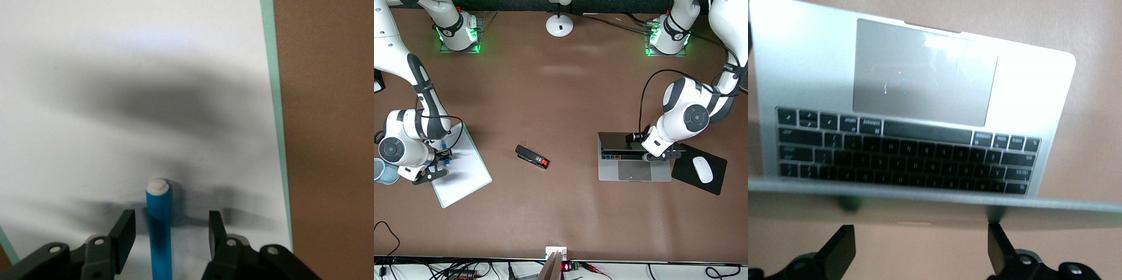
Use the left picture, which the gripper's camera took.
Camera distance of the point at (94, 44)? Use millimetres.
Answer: 134
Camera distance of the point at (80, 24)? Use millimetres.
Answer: 131
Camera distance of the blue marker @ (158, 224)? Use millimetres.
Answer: 154
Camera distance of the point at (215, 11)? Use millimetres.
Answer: 130
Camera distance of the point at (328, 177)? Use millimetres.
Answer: 163
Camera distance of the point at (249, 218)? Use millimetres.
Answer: 170
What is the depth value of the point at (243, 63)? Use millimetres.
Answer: 138
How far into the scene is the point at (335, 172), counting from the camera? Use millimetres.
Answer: 161
